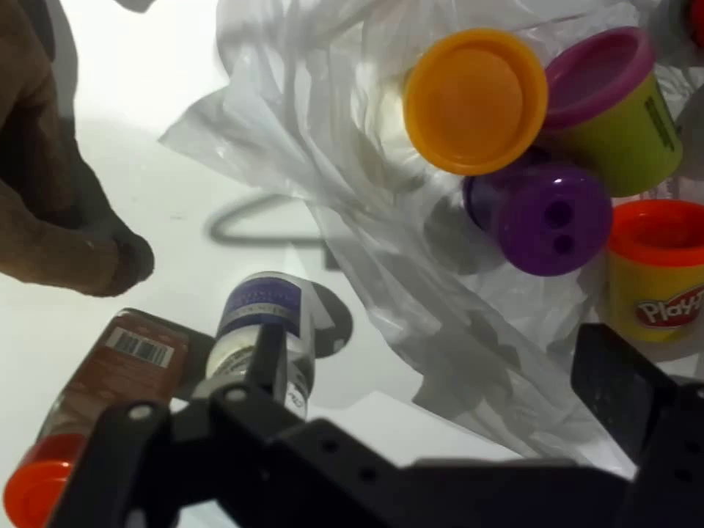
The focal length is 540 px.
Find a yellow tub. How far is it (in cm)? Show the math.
Position in the image: (659, 276)
Opposite edges: (671, 200), (671, 342)
Size in the image = 342 - 200 = 142 px
True size ≈ 6.7 cm
Depth = focal length × true size / size in the image = 540 × 6.7 / 142 = 25.5 cm
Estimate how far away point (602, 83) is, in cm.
20.4
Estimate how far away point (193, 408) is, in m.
0.12
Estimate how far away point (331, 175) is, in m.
0.18
